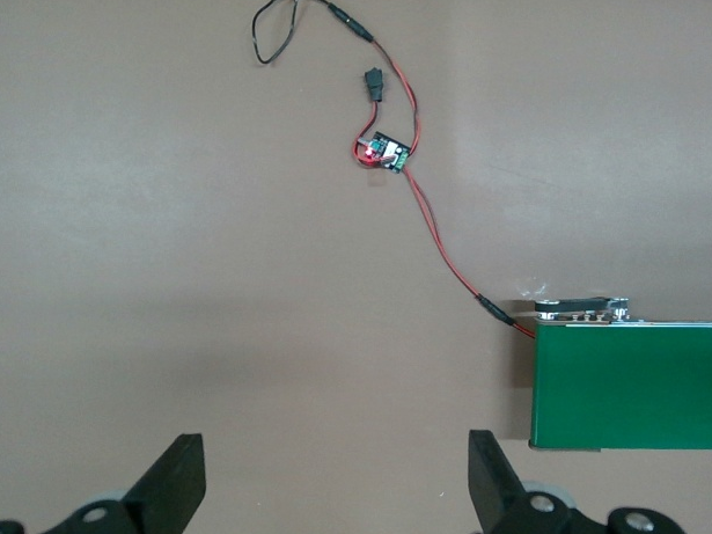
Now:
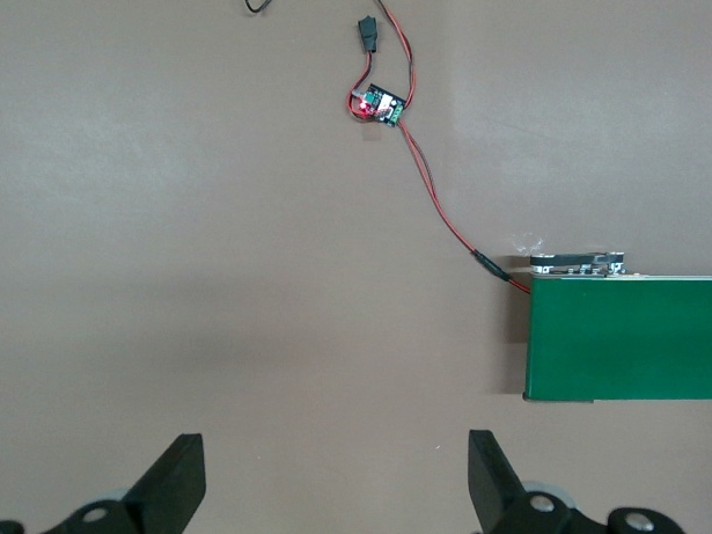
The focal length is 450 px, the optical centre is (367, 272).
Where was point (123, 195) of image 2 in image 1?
[130, 237]
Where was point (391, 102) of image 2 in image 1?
[396, 149]
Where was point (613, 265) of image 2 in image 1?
[617, 311]
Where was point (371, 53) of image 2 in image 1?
[376, 103]
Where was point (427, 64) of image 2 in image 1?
[432, 113]
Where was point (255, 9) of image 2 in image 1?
[265, 61]
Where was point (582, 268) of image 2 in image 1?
[587, 314]
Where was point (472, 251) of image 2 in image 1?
[476, 296]
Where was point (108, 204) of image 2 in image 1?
[115, 245]
